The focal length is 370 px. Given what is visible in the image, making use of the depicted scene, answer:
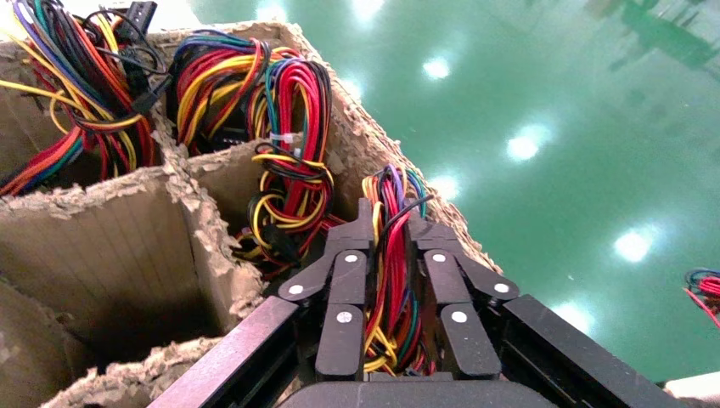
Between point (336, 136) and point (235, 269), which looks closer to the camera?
point (235, 269)

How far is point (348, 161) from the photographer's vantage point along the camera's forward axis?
230 millimetres

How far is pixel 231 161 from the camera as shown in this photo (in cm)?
20.6

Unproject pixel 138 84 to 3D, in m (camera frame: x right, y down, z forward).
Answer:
(-0.114, -0.063, 0.186)

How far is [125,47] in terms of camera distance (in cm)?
18.6

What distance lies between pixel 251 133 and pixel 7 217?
0.383 ft

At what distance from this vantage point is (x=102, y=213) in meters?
0.180

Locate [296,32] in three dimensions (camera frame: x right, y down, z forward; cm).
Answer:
(-4.5, -12.0, 25.2)

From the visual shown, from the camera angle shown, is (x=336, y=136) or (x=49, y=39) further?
(x=336, y=136)

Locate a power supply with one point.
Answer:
(387, 285)

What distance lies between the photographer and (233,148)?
20.7 centimetres

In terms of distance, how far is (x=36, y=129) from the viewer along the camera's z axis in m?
0.205

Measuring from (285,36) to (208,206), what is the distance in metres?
0.135

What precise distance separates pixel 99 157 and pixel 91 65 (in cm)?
5.4

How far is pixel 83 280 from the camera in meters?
0.205

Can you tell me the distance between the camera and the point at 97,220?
0.181m

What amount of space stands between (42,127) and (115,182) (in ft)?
0.234
